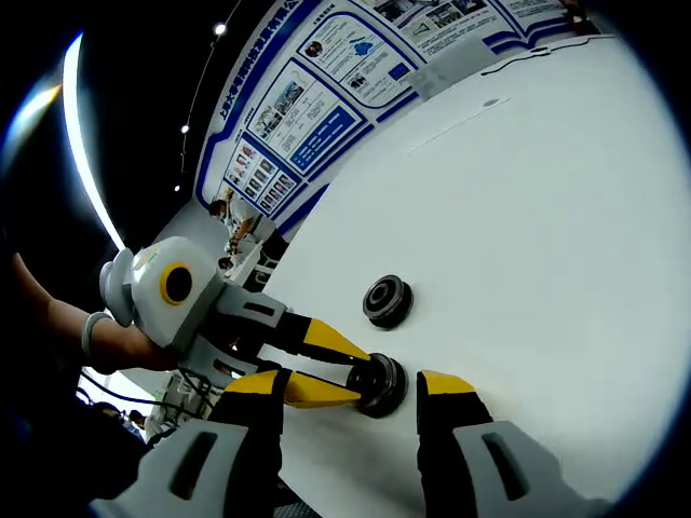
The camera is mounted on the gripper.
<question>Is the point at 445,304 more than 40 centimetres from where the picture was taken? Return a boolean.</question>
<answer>false</answer>
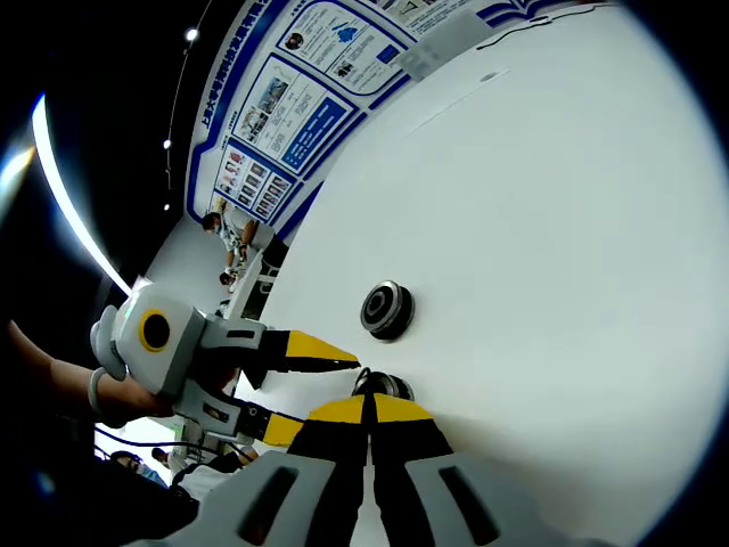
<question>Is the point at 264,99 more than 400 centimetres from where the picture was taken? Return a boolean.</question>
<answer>false</answer>
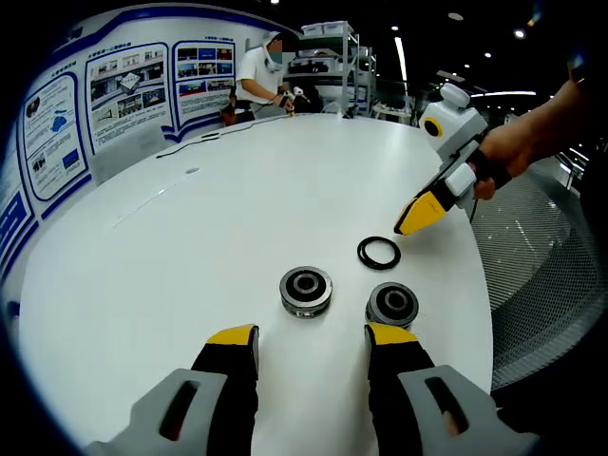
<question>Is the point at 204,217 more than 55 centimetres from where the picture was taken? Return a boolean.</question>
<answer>false</answer>
